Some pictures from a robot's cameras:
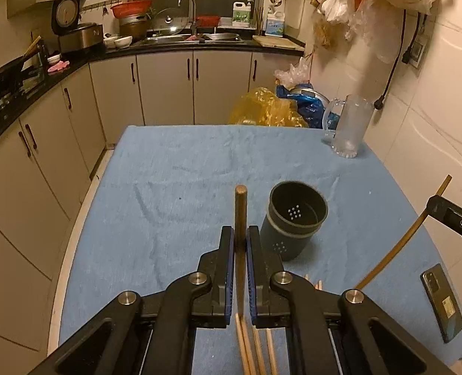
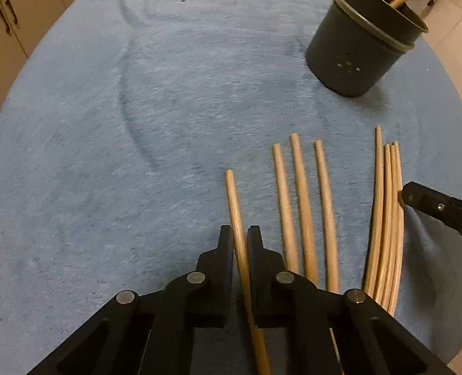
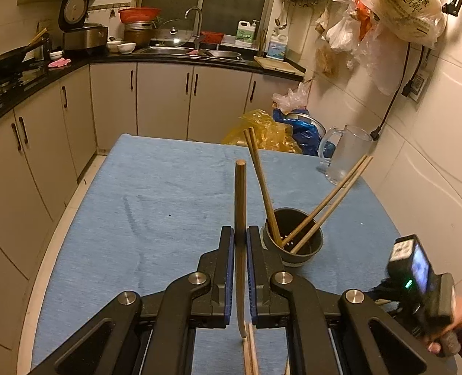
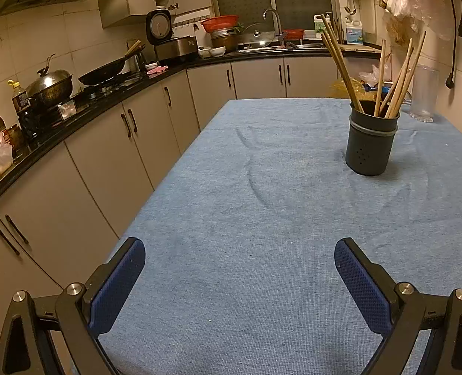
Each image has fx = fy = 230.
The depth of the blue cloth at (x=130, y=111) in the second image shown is 14.6 cm.
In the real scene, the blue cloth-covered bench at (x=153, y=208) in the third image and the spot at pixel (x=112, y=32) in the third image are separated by 182.5 cm, point to point.
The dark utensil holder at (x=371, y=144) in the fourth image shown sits 28.1 cm from the camera.
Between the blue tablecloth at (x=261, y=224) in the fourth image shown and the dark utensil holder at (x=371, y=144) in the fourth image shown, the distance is 19.7 cm.
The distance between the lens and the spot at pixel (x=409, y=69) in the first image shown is 47.8 cm.
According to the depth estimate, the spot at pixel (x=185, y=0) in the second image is 19.9 cm from the camera.
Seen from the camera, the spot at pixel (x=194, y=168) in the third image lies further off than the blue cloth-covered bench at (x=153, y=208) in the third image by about 11.1 cm.
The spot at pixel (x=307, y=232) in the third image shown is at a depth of 31.1 cm.
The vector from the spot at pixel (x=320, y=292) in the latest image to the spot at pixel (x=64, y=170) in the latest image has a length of 89.5 cm.
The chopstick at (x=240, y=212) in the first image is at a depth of 11.3 cm.
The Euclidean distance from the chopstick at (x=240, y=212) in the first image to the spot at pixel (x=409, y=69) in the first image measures 75.8 cm.
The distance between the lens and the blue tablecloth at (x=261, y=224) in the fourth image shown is 27.8 cm.
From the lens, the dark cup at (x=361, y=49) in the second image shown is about 13.0 cm away.
